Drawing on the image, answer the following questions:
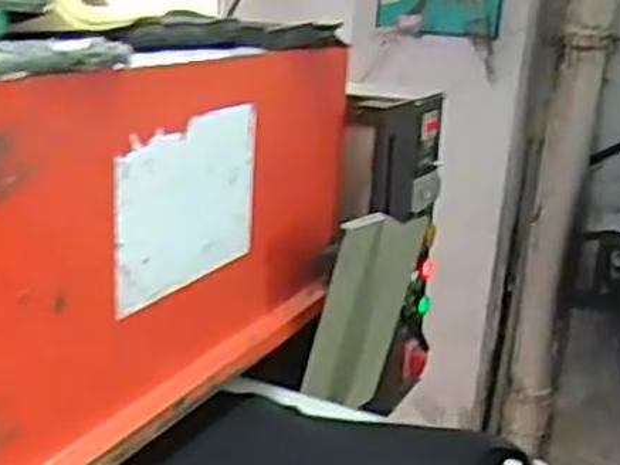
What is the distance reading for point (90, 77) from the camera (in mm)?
677

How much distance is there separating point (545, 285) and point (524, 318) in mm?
124

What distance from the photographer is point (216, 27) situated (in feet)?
3.153

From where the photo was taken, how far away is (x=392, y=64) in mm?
1983

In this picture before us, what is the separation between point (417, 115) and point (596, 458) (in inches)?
58.01

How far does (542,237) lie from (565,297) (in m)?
0.229

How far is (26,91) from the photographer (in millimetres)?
621

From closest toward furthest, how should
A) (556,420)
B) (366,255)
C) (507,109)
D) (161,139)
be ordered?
(161,139) → (366,255) → (507,109) → (556,420)

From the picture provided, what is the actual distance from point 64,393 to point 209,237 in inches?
9.53

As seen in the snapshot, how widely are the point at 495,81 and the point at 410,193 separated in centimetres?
72.2

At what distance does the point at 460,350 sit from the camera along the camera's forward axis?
215.8 cm

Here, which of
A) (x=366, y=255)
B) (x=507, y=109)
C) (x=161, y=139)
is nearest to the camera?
(x=161, y=139)

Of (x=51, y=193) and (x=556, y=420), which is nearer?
(x=51, y=193)

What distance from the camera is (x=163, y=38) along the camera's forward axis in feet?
2.956

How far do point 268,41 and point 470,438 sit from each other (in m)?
0.476

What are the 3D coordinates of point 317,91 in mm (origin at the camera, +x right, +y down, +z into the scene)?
(9, -170, 1063)

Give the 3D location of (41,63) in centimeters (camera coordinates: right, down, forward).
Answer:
(-19.2, -12.1, 62.6)

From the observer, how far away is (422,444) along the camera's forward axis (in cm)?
87.3

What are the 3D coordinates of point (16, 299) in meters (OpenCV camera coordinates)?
(-0.220, 0.050, 0.655)

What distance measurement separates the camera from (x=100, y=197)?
723mm

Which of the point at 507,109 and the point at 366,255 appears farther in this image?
the point at 507,109

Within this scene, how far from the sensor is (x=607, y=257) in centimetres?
210.1
